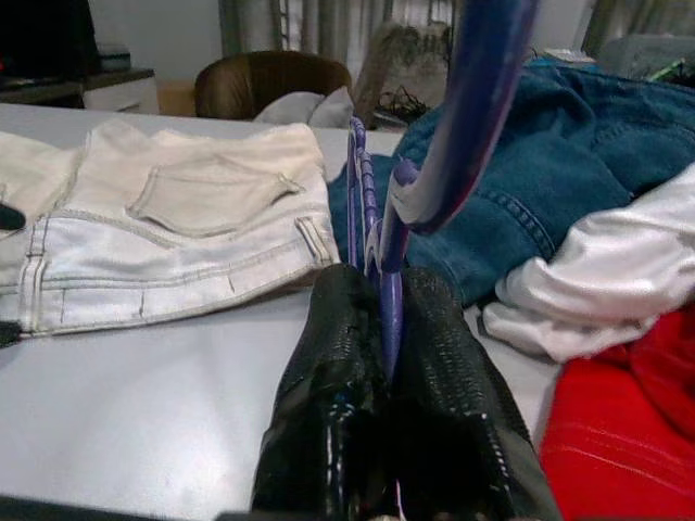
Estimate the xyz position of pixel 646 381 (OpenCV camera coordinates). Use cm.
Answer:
(16.1, 7.1, 23.5)

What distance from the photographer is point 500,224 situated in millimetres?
284

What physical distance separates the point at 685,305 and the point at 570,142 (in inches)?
4.98

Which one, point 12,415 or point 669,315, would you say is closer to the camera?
point 12,415

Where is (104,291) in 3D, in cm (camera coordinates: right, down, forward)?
(-16.4, 2.7, 29.1)

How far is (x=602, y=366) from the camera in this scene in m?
0.25

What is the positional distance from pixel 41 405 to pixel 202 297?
4.15 inches

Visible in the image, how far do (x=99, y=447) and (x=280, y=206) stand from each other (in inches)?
8.61

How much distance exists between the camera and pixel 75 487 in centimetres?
17.7

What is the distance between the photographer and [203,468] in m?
0.19

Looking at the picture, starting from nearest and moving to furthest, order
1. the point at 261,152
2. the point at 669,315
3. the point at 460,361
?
the point at 460,361
the point at 669,315
the point at 261,152

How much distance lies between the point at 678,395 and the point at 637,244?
8.3cm

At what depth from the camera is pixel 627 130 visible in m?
0.31

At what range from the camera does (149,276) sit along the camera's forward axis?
306 mm

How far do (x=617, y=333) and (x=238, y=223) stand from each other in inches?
11.89

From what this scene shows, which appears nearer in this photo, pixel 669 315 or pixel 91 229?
pixel 669 315

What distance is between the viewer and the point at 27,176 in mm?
444

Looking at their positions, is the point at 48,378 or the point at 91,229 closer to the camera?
the point at 48,378

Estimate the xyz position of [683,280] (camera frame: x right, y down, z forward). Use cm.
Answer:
(18.9, 1.7, 24.7)

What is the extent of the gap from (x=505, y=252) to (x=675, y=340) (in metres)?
0.10

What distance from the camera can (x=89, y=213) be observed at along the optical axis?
1.071 feet

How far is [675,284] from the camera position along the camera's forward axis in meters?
0.25

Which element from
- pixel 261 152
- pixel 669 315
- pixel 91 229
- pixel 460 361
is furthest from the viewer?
pixel 261 152
